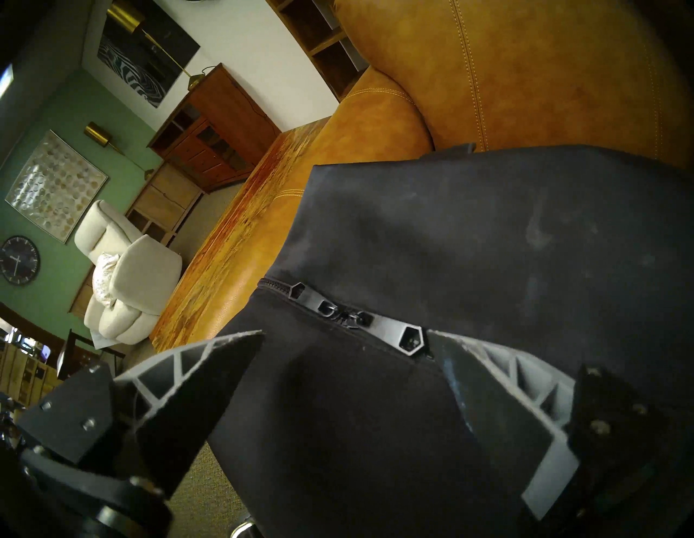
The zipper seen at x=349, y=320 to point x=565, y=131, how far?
446 mm.
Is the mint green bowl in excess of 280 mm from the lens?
Not in the image.
